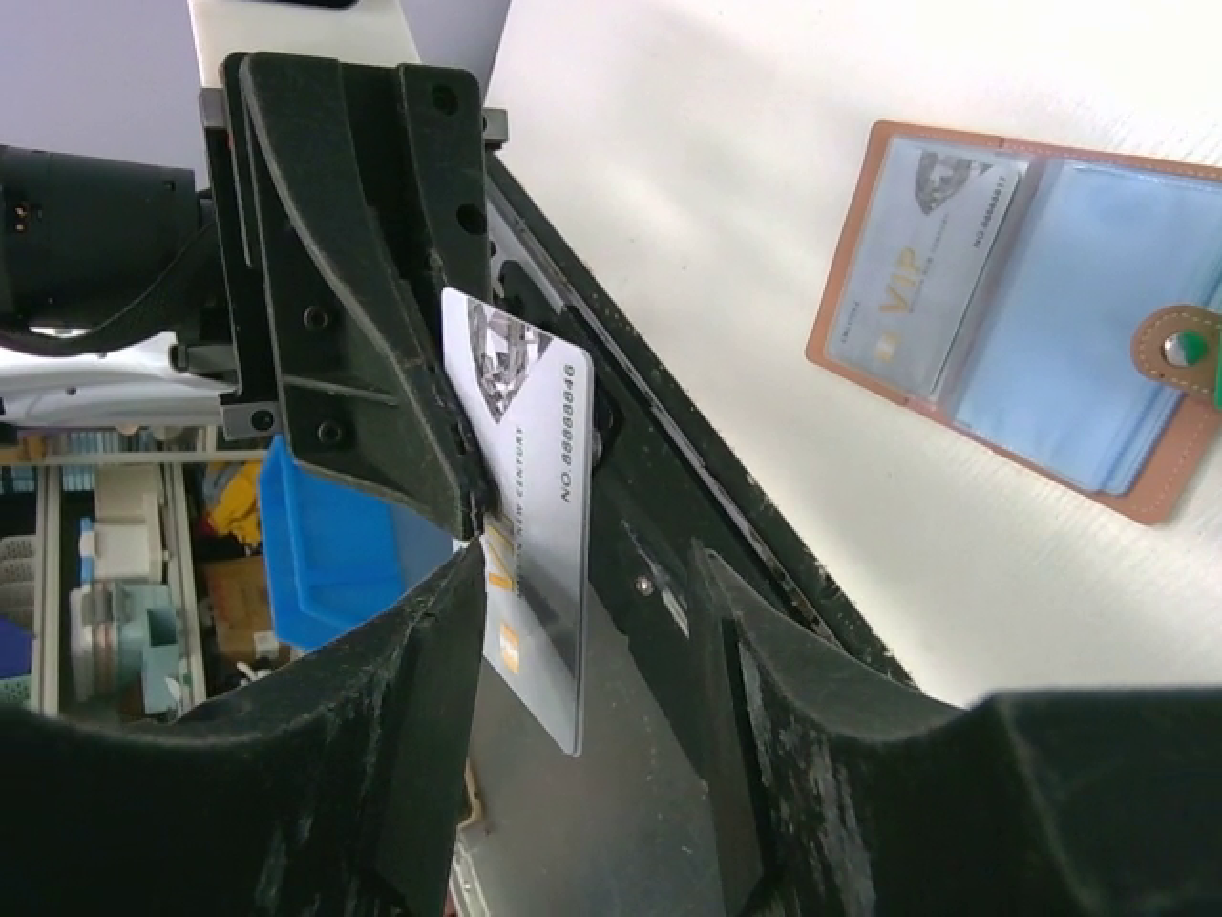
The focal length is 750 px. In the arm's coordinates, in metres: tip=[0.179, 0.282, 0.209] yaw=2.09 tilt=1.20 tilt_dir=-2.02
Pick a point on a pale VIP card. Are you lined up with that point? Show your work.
Pale VIP card: pixel (524, 383)
Spot straight below the gripper: (585, 561)
Offset right in the image: about 0.007 m (measured parallel to the ground, though from here the point appears left of the landing spot)
Offset up in the image: about 0.034 m
Image right, in the arm's axes = (cos(yaw), sin(yaw)) = (cos(2.09), sin(2.09)) = (-0.496, 0.868)
Image up, in the arm's axes = (-sin(yaw), cos(yaw)) = (-0.868, -0.496)
Move = offset right * image right + offset up * image up = 0.007 * (-0.496, 0.868) + 0.034 * (-0.868, -0.496) = (-0.033, -0.011) m
Target = tip + move = (0.179, 0.282) + (-0.033, -0.011) = (0.146, 0.271) m
Length of the move = sqrt((-0.033)^2 + (-0.011)^2) = 0.035 m
Lined up (within 0.02 m)? 0.035 >= 0.02, so no
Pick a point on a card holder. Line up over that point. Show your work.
Card holder: pixel (1003, 266)
Spot straight below the gripper: (585, 561)
Offset right in the image: about -0.013 m (measured parallel to the ground, though from here the point appears right of the landing spot)
Offset up in the image: about 0.088 m
Image right, in the arm's axes = (cos(yaw), sin(yaw)) = (cos(2.09), sin(2.09)) = (-0.496, 0.868)
Image up, in the arm's axes = (-sin(yaw), cos(yaw)) = (-0.868, -0.496)
Move = offset right * image right + offset up * image up = -0.013 * (-0.496, 0.868) + 0.088 * (-0.868, -0.496) = (-0.070, -0.055) m
Target = tip + move = (0.179, 0.282) + (-0.070, -0.055) = (0.109, 0.227) m
Length of the move = sqrt((-0.070)^2 + (-0.055)^2) = 0.089 m
Already lined up (within 0.02 m)? 0.089 >= 0.02, so no
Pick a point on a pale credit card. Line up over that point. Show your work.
Pale credit card: pixel (944, 195)
Spot straight below the gripper: (585, 561)
Offset right in the image: about -0.035 m (measured parallel to the ground, though from here the point appears right of the landing spot)
Offset up in the image: about 0.120 m
Image right, in the arm's axes = (cos(yaw), sin(yaw)) = (cos(2.09), sin(2.09)) = (-0.496, 0.868)
Image up, in the arm's axes = (-sin(yaw), cos(yaw)) = (-0.868, -0.496)
Move = offset right * image right + offset up * image up = -0.035 * (-0.496, 0.868) + 0.120 * (-0.868, -0.496) = (-0.087, -0.090) m
Target = tip + move = (0.179, 0.282) + (-0.087, -0.090) = (0.092, 0.192) m
Length of the move = sqrt((-0.087)^2 + (-0.090)^2) = 0.125 m
Already lined up (within 0.02 m)? 0.125 >= 0.02, so no
